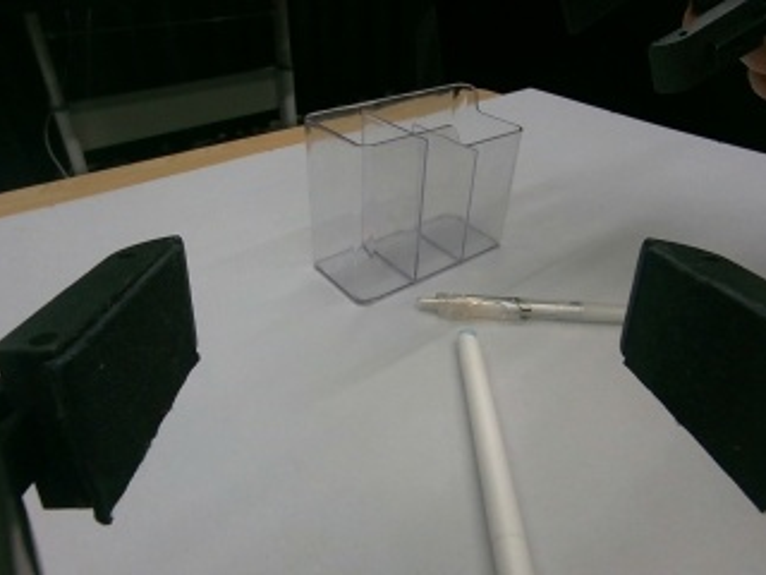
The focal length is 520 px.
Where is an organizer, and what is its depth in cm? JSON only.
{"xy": [410, 154], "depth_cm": 27.7}
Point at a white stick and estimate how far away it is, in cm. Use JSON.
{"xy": [511, 547], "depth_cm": 18.6}
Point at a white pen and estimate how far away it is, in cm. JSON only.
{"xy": [458, 305], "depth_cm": 30.9}
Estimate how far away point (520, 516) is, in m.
0.206
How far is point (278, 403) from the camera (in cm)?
25.3
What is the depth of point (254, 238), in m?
0.385
